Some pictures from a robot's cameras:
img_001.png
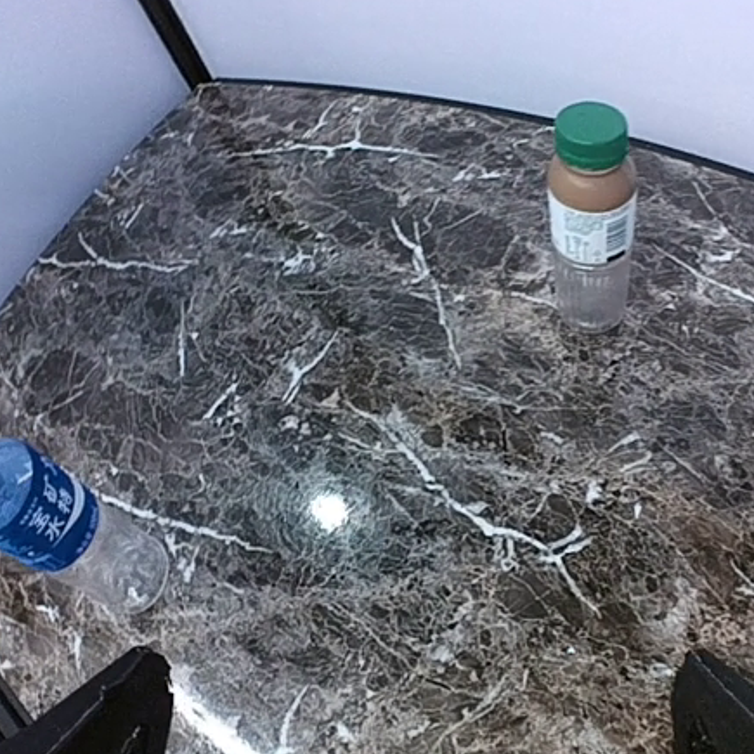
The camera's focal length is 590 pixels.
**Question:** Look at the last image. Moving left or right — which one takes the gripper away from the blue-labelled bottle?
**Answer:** right

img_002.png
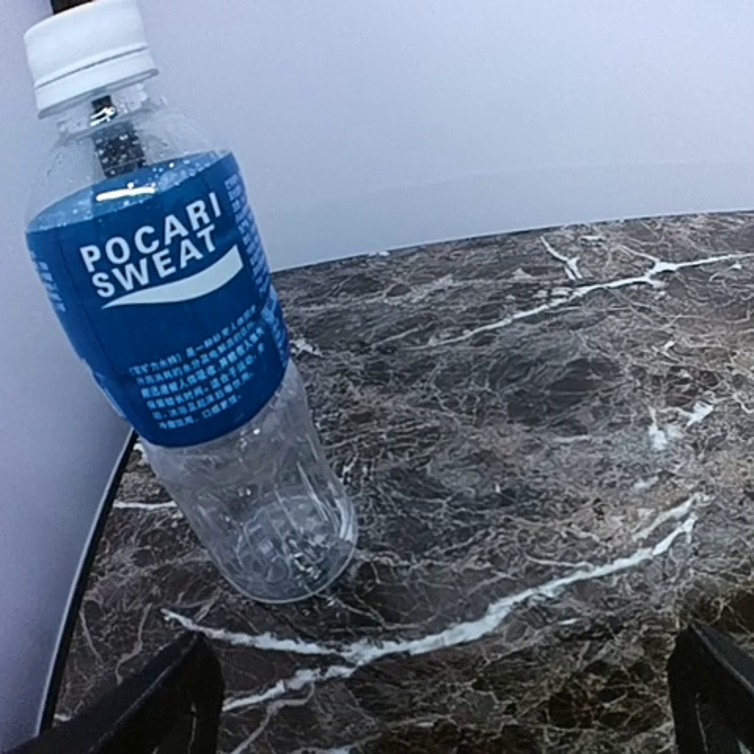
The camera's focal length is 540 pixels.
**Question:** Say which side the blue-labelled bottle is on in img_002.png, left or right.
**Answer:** left

